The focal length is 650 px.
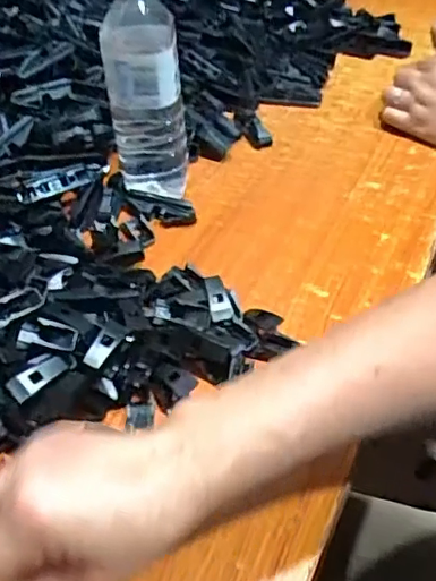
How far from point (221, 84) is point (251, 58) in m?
0.06

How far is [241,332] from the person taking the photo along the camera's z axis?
491mm

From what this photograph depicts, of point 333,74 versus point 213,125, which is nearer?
point 213,125

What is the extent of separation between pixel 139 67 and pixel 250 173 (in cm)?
16.8

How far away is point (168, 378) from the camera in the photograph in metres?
0.45

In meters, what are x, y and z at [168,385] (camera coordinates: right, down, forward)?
(-0.034, 0.065, 0.447)

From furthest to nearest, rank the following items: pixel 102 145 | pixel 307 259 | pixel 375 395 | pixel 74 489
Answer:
pixel 102 145, pixel 307 259, pixel 375 395, pixel 74 489

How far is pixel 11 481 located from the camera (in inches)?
12.09

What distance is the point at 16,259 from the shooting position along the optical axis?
1.754 ft

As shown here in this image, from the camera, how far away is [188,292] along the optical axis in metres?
0.51

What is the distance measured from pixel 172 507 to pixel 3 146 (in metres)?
0.49

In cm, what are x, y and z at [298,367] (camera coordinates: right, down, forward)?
(4.1, 4.0, 34.1)

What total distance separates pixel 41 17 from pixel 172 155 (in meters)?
0.38

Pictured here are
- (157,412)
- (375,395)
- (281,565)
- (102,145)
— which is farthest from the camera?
(102,145)

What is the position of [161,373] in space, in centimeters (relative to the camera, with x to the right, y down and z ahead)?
(-4.0, 5.8, 45.7)

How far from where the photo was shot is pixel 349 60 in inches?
32.71

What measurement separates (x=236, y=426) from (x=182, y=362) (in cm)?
14.9

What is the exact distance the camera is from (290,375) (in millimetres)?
340

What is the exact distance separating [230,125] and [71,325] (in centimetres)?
34.2

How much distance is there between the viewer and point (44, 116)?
696mm

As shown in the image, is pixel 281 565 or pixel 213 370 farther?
pixel 213 370

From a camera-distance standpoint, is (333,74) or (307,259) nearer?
(307,259)

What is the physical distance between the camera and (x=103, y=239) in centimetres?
56.7
